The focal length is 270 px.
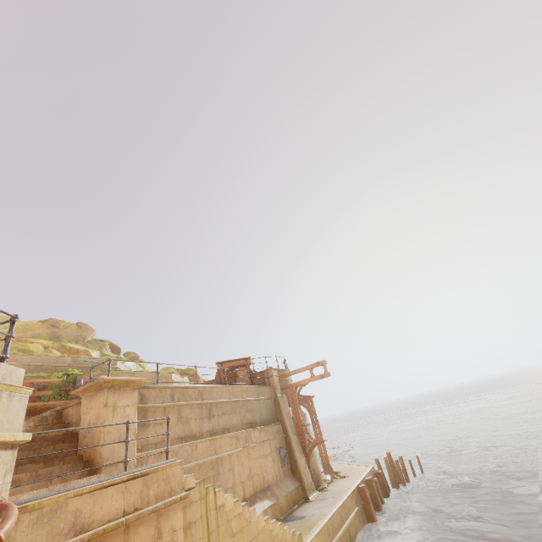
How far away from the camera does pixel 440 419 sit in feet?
191

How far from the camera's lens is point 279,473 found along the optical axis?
14.1 m

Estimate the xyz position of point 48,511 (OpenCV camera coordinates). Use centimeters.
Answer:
(-363, 393, 442)

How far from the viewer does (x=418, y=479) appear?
22.0 meters

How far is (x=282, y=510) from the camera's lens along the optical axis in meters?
12.5

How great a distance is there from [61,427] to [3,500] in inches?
259

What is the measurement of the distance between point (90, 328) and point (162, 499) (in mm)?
28316

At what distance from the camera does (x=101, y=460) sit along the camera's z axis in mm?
7289

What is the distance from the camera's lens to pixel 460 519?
1398 centimetres

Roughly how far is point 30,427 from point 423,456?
116ft

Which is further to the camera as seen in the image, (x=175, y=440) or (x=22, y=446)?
(x=175, y=440)

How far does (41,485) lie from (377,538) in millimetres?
15365

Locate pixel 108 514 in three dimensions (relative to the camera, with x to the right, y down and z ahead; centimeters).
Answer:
(-304, 456, 508)

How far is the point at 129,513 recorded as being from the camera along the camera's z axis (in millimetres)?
5363

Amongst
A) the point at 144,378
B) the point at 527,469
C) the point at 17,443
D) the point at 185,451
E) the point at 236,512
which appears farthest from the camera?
the point at 527,469

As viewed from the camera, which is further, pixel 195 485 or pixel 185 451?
pixel 185 451

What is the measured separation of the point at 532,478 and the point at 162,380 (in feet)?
79.1

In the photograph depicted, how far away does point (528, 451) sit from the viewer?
72.4 ft

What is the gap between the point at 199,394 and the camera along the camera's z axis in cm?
1202

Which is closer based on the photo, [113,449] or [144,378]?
[113,449]

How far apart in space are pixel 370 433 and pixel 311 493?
6345 cm

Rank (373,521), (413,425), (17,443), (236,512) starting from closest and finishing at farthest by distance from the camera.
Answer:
(17,443), (236,512), (373,521), (413,425)

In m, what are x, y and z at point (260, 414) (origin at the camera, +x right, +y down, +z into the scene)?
(-0.59, 8.03, 15.16)
